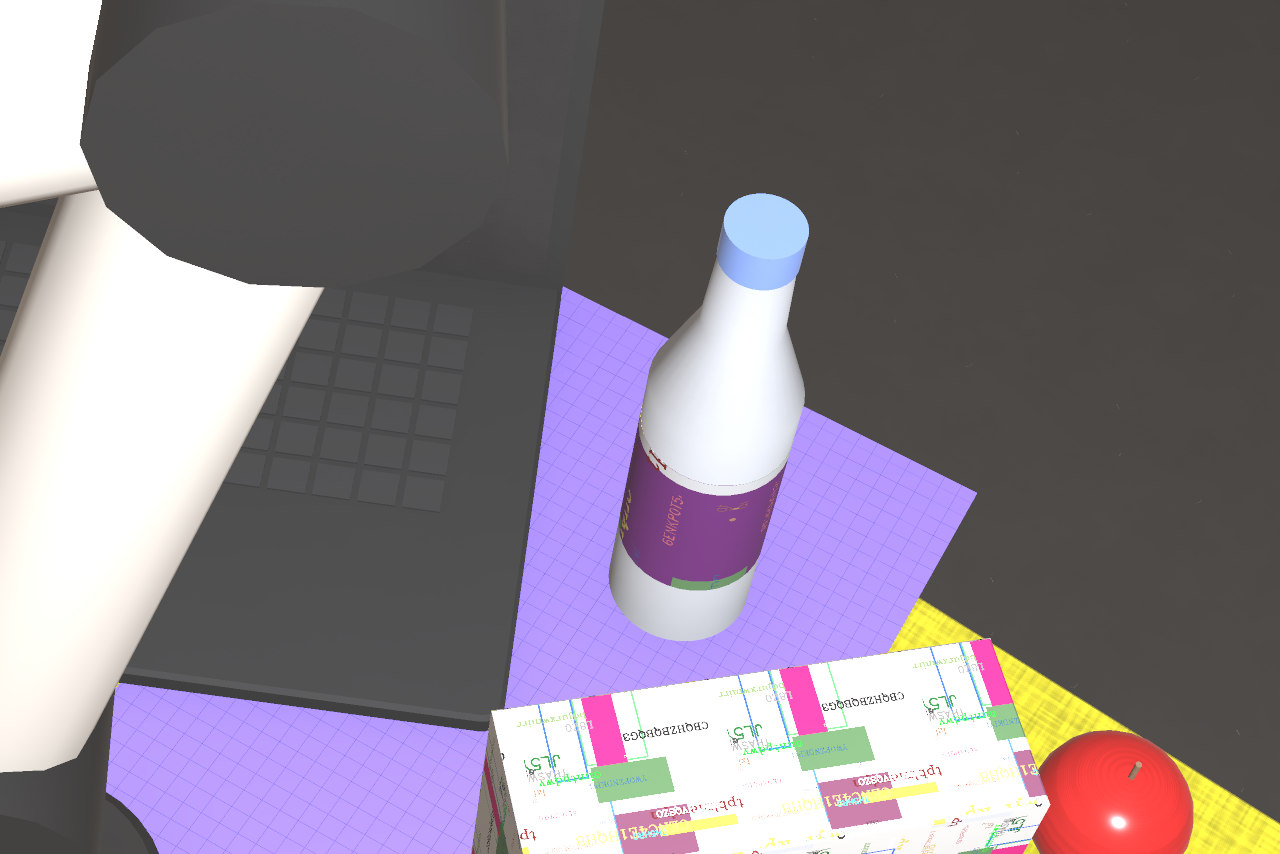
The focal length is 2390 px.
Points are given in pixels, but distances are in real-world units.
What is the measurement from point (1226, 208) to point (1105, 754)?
1229 millimetres

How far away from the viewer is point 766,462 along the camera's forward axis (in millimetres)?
903

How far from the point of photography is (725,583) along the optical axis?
968mm

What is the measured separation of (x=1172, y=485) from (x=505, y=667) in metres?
1.03

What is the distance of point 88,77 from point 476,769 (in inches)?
20.30

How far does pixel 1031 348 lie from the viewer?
1.95 metres

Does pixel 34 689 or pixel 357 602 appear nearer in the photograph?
pixel 34 689

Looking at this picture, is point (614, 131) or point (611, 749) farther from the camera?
point (614, 131)

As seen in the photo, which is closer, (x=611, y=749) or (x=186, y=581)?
(x=611, y=749)

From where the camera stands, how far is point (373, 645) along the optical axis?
0.97 metres

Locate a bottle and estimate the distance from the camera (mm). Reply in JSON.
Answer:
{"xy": [714, 435], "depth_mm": 885}

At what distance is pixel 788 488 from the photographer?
1.05 metres

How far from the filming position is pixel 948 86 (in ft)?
6.93

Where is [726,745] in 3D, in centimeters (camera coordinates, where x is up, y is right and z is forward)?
(-9.8, 2.6, 73.3)

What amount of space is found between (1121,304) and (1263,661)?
13.56 inches

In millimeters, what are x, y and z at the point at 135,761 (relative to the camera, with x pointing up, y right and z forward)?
(-131, -198, 937)

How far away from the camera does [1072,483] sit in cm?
187.3

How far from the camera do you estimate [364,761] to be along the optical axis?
94.9 cm
